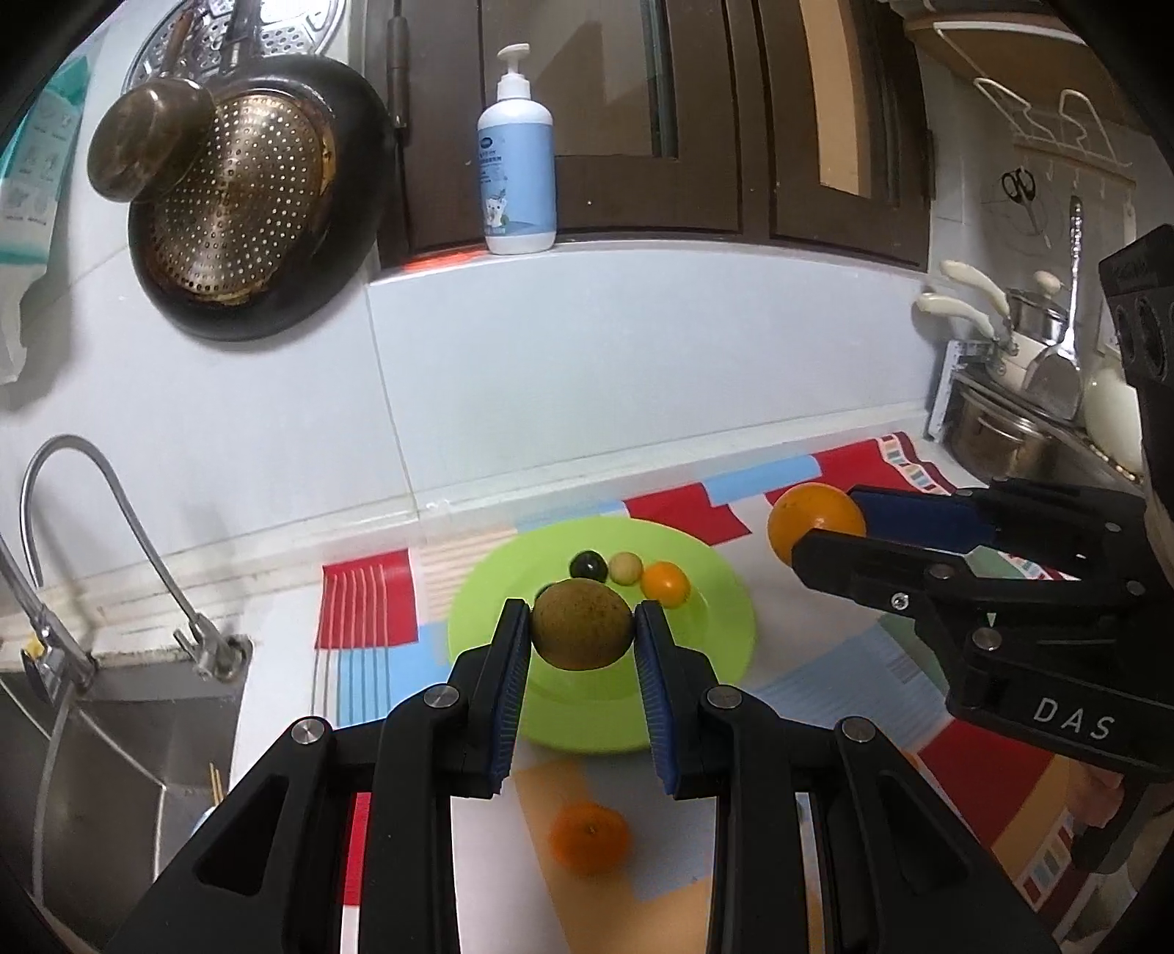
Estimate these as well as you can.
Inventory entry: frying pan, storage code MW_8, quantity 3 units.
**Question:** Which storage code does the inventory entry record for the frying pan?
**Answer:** MW_8

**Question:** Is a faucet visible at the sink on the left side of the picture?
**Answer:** Yes, a faucet is visible at the sink on the left.

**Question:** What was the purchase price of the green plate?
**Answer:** The photograph cannot show this.

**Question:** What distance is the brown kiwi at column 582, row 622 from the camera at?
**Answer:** 109 mm

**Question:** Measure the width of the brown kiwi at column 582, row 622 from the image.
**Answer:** 26 mm

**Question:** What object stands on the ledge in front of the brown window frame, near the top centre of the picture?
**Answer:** A pump bottle

